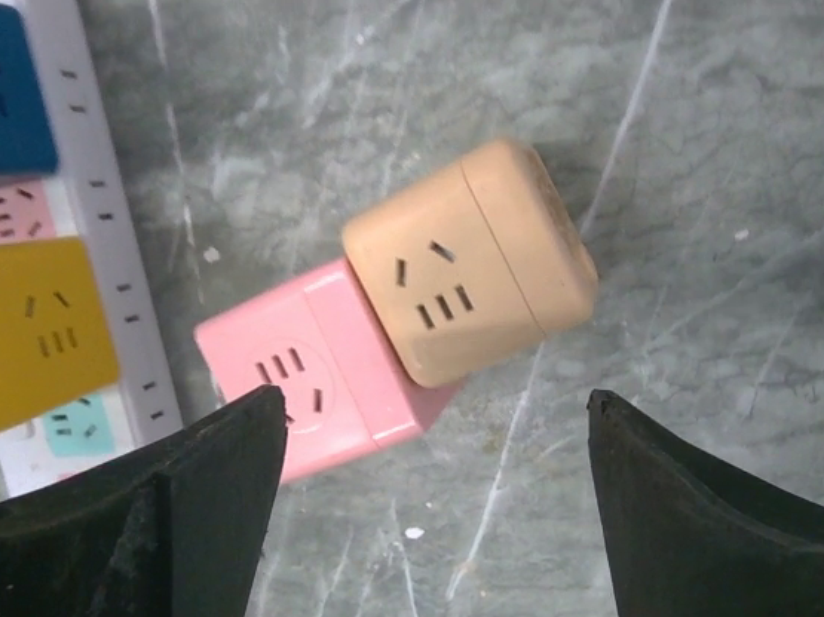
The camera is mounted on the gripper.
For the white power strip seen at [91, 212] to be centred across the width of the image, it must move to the right.
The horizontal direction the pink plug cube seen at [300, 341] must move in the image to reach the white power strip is left.
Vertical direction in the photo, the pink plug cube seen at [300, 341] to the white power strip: up.
